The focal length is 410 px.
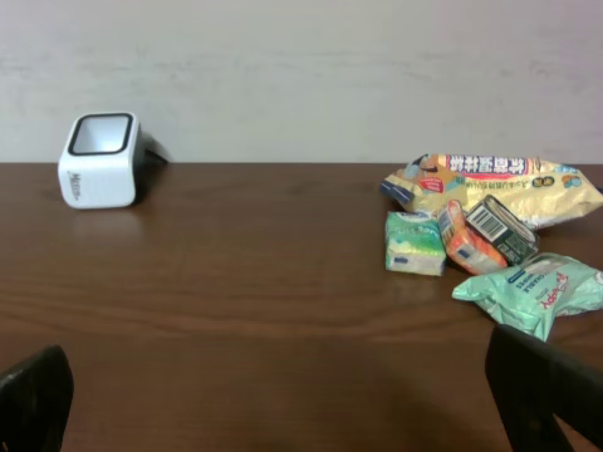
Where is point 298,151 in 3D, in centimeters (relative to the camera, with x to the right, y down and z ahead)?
(-0.6, -11.0, 60.1)

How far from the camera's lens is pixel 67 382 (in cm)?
8.5

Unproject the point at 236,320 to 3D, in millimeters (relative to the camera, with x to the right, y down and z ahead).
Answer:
(-54, 79, 338)

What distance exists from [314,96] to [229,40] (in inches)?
5.25

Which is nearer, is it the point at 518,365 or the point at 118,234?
the point at 518,365

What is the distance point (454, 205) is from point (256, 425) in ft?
0.93

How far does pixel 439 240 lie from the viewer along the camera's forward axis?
0.40 m

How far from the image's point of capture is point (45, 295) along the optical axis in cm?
35.4

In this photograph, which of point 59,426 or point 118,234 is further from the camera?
point 118,234

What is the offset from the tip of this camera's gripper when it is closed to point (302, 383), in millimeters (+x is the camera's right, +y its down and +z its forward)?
(8, 77, 195)

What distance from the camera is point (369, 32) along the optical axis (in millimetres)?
519

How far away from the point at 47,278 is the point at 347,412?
30.3cm

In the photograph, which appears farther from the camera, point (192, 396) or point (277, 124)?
point (277, 124)

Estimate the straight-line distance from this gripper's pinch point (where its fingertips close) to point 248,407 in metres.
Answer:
0.20

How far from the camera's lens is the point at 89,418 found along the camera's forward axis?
0.26 metres

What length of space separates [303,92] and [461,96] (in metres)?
0.21

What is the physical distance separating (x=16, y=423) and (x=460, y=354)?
30.8cm

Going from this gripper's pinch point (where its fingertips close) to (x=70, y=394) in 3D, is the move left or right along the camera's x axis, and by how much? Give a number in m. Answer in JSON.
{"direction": "left", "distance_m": 0.043}

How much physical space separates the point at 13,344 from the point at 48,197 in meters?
0.27

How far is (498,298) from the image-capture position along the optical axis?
33.7 cm

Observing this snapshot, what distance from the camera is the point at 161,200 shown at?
513 mm

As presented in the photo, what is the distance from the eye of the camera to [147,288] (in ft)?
1.21

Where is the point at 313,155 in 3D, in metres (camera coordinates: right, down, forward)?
(0.016, -0.104, 0.603)

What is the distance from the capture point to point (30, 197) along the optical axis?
511mm

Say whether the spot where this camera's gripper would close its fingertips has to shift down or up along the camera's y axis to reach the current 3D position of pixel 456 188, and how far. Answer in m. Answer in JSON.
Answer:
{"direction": "up", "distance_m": 0.074}

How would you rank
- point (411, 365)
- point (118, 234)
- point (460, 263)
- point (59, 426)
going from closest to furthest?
point (59, 426) < point (411, 365) < point (460, 263) < point (118, 234)

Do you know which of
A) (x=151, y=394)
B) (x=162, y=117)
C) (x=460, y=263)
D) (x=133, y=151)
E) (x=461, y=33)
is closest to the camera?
(x=151, y=394)
